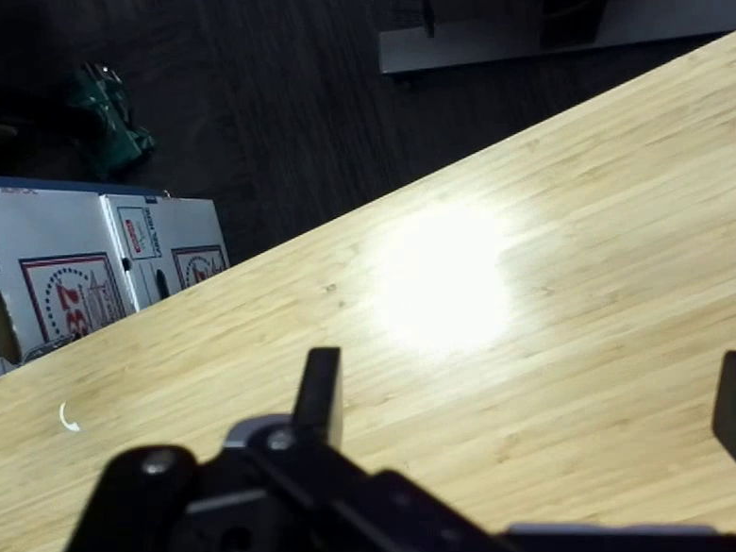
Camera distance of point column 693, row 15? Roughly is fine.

104 centimetres

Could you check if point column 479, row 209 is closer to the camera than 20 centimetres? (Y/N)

N

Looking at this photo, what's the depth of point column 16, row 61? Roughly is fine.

143 centimetres

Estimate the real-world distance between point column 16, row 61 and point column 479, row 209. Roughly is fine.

128 centimetres

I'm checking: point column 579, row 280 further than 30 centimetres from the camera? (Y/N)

Y

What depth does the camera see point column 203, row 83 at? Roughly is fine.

132 centimetres

